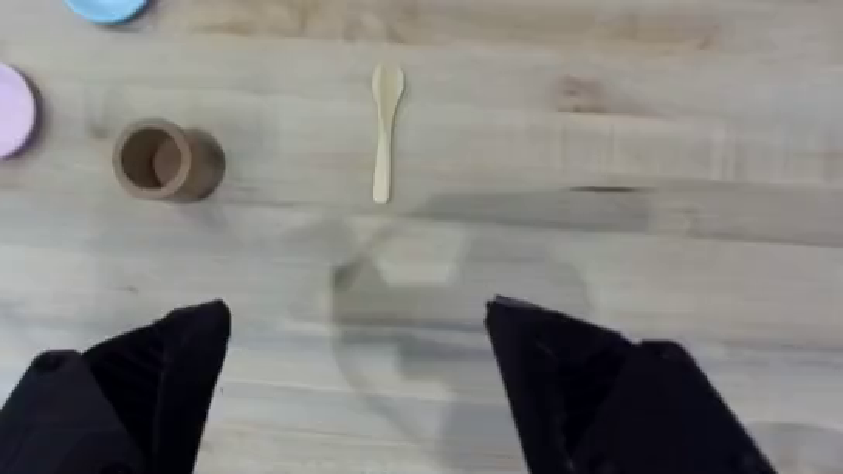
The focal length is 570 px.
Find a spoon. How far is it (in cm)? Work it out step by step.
Location: (386, 130)
Endpoints: (388, 64), (388, 203)
Span in pixels = 203 - 64 = 139 px
Actual span: about 10.9 cm
Depth = focal length * actual span / span in pixels = 570 * 10.9 / 139 = 44.7 cm
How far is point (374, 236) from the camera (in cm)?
45.4
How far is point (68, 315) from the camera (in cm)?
47.1
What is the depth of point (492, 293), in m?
0.452
